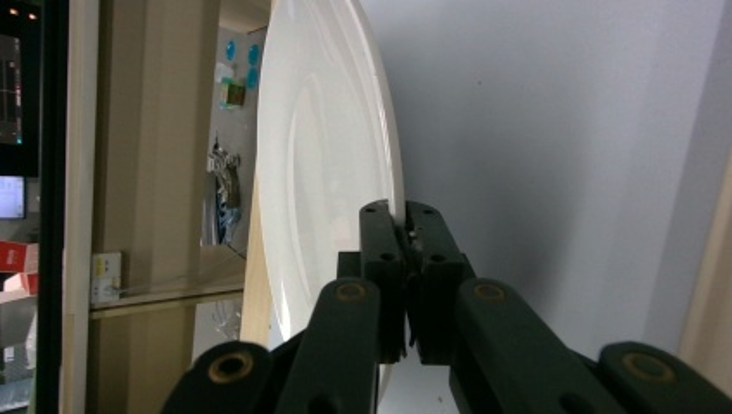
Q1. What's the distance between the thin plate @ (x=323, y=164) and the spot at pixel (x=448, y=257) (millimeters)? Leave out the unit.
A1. 137

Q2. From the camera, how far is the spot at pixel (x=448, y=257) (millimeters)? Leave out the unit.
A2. 78

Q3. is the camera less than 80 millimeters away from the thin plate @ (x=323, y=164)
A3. no

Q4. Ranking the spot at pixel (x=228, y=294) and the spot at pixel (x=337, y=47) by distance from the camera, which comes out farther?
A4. spot at pixel (x=228, y=294)

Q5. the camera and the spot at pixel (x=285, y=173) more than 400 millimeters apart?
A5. no

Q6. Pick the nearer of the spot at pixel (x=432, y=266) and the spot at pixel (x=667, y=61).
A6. spot at pixel (x=432, y=266)

